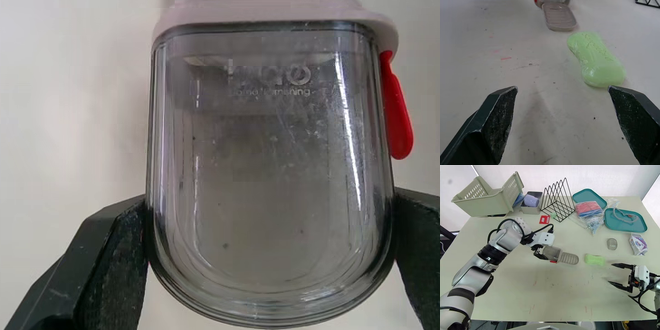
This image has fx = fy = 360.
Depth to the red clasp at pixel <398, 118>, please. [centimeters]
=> 9.7 centimeters
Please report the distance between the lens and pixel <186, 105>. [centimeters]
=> 9.3 centimeters
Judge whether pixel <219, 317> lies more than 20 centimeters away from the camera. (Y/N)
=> N
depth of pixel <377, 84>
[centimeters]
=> 9.3 centimeters
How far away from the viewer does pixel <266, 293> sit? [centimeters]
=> 8.6 centimeters
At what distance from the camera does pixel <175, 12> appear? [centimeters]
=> 9.6 centimeters
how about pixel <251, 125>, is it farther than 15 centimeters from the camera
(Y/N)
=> N
